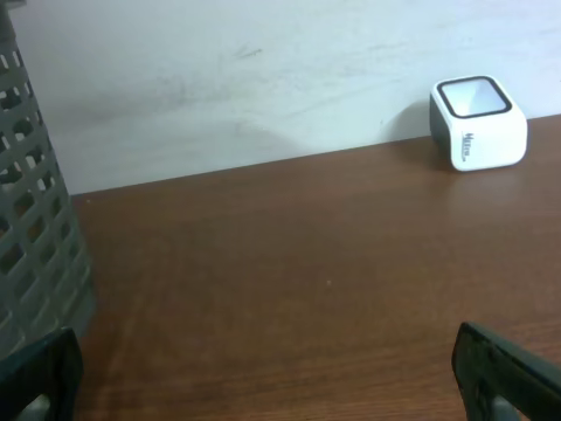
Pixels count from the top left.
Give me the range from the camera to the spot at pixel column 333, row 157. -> About 610mm.
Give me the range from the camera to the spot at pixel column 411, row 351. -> About 284mm.
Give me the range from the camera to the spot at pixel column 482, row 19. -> About 536mm.
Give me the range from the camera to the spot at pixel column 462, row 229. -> About 397mm.
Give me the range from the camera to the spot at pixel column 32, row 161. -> About 309mm.
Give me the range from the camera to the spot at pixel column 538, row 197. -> About 425mm.
